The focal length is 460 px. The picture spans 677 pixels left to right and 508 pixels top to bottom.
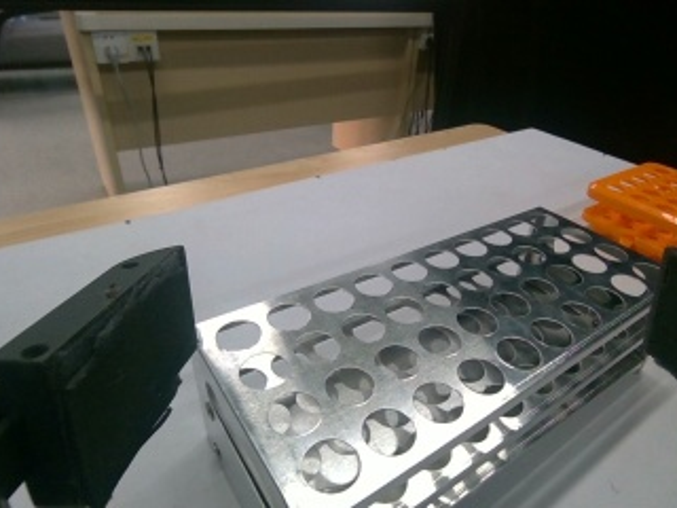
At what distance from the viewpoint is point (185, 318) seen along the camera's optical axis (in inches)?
3.44

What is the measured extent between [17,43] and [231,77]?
2.33 metres

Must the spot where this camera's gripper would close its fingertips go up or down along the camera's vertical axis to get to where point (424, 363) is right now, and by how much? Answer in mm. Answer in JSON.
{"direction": "down", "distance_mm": 42}

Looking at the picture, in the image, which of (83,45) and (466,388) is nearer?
(466,388)

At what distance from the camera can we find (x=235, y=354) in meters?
0.19

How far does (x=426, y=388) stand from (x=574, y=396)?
10.5 centimetres

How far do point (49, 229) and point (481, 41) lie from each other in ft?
4.54

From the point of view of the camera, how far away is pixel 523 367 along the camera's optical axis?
18.5 centimetres

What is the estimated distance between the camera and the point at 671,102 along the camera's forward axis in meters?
1.04

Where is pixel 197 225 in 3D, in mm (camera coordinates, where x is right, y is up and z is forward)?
(-126, 26, 422)

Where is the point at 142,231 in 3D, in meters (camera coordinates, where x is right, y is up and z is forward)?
(-0.170, 0.019, 0.413)

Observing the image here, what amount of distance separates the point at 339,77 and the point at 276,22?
1.113ft

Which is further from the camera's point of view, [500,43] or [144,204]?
[500,43]

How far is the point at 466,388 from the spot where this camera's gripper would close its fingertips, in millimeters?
87

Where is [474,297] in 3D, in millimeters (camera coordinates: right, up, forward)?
(67, -21, 221)

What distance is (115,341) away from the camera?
0.223 ft

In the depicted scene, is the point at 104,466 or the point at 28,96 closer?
the point at 104,466

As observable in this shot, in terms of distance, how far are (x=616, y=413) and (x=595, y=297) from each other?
3.13 inches

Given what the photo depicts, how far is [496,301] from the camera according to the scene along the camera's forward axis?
22.1 cm

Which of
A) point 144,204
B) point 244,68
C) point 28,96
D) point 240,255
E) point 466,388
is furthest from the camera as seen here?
point 28,96

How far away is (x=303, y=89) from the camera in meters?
1.73

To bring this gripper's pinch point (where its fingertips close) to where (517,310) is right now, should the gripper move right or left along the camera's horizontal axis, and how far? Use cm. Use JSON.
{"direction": "right", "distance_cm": 6.9}

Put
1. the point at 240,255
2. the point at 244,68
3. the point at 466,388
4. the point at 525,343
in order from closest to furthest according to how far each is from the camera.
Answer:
the point at 466,388 → the point at 525,343 → the point at 240,255 → the point at 244,68

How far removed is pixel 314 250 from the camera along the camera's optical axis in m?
0.39

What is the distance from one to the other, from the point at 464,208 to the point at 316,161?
0.23 m

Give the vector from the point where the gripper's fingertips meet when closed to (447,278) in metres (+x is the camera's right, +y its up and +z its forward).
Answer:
(0.039, -0.011, 0.124)

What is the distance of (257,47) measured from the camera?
156.6 centimetres
